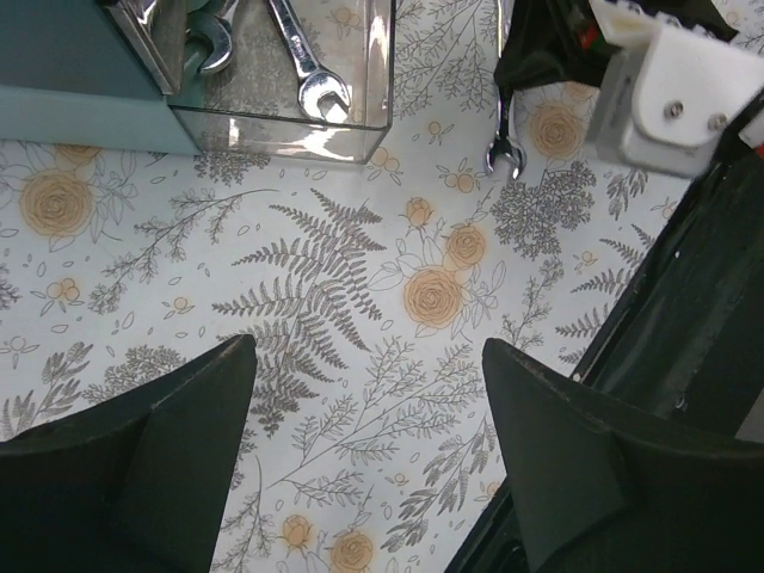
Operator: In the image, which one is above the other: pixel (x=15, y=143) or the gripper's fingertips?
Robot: pixel (x=15, y=143)
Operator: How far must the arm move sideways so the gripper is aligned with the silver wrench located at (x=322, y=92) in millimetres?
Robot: left: 32mm
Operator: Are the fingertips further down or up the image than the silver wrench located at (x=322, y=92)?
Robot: down
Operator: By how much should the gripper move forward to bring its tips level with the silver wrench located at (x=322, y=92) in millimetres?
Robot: ~207mm
